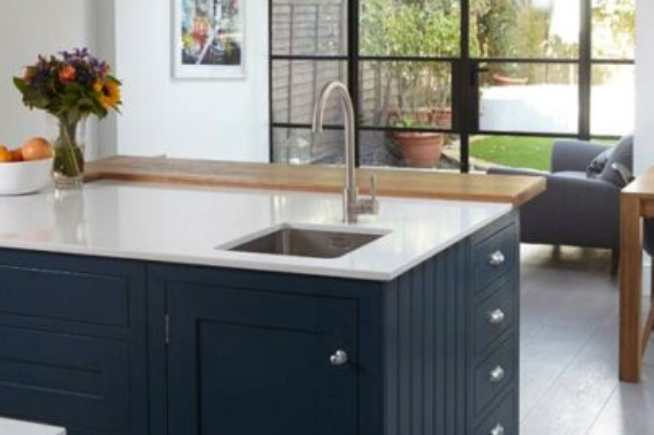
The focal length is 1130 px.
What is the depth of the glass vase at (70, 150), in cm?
376.8
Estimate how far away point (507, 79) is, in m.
8.883
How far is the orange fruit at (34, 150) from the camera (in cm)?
367.4
